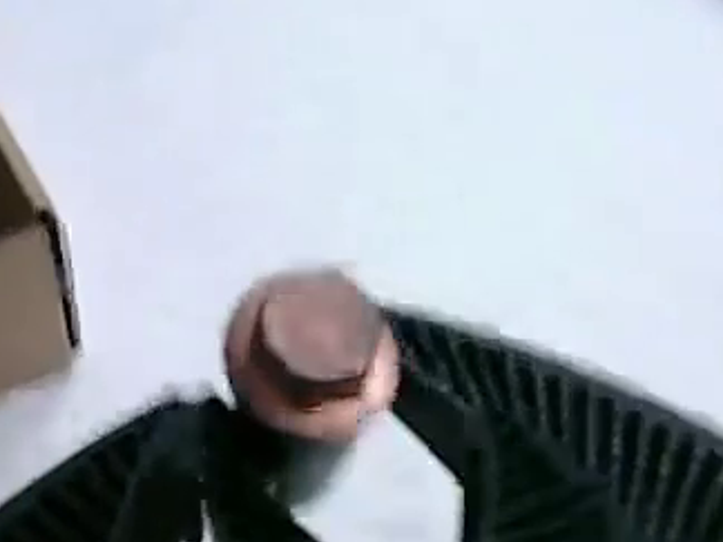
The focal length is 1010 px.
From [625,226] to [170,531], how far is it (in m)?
0.214

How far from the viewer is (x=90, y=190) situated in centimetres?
28.2

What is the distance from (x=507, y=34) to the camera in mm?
358

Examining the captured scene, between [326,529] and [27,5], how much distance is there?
0.683 ft

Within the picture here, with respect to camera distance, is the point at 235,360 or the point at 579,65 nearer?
the point at 235,360

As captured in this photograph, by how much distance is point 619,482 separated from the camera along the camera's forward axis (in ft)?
0.385

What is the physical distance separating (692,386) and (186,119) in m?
0.162

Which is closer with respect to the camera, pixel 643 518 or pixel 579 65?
pixel 643 518

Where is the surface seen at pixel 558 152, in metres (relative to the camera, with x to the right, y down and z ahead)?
(0.061, -0.037, 0.322)

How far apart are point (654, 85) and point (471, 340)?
0.241 meters

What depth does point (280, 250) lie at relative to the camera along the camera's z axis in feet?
0.912

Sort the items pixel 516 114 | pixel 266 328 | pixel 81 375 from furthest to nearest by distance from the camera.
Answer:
1. pixel 516 114
2. pixel 81 375
3. pixel 266 328

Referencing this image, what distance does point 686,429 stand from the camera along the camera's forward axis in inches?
4.84

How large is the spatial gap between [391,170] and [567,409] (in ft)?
0.614

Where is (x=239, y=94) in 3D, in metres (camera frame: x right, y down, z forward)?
(-0.039, -0.056, 0.318)

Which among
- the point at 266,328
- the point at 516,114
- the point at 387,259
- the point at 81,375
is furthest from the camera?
the point at 516,114

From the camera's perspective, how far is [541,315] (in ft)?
0.913

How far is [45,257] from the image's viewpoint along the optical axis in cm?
21.3

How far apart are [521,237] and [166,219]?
0.102 meters

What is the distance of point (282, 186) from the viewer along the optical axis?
0.967ft

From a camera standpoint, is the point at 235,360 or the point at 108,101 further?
the point at 108,101

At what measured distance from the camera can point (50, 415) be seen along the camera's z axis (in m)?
0.234

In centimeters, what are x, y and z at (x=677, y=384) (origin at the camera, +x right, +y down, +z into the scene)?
(8.0, 2.9, 27.0)
